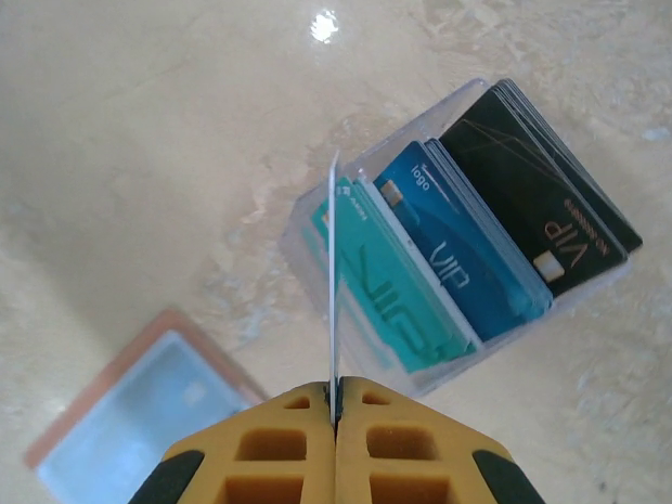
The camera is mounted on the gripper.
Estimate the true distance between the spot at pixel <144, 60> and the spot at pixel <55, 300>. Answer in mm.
It comes to 158 mm.

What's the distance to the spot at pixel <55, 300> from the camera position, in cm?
The depth is 23.9 cm.

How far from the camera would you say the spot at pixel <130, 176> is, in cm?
Estimated at 25.3 cm.

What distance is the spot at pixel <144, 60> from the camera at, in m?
Looks like 0.270 m.

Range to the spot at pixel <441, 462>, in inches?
I'd estimate 2.4 in.

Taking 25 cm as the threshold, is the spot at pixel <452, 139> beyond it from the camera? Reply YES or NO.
NO.

